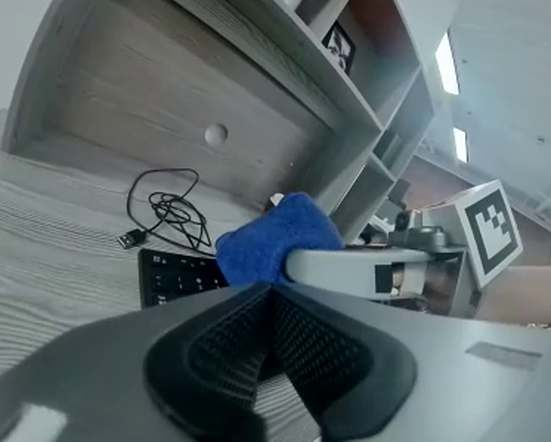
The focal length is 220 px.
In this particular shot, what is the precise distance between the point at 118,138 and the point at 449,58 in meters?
2.628

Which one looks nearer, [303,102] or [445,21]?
[303,102]

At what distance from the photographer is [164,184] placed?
0.365 m

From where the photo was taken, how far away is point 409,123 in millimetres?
680

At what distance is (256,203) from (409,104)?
25.11 inches

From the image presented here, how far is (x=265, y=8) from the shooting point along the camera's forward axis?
0.232 m

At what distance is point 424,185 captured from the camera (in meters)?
4.816

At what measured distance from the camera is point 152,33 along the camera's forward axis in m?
0.250

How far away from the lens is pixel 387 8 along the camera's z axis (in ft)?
1.013

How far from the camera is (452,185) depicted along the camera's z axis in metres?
4.380

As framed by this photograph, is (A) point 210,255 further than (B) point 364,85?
No

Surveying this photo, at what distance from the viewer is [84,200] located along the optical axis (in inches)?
8.32

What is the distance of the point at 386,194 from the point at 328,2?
61.6 centimetres

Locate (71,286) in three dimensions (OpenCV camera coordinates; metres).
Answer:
(-0.158, 0.059, 0.139)

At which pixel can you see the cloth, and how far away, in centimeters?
(278, 241), 17.4 centimeters

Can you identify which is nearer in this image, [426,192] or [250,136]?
[250,136]

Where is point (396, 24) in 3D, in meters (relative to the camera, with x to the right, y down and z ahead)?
(0.283, -0.426, 0.342)

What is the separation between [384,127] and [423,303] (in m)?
0.478
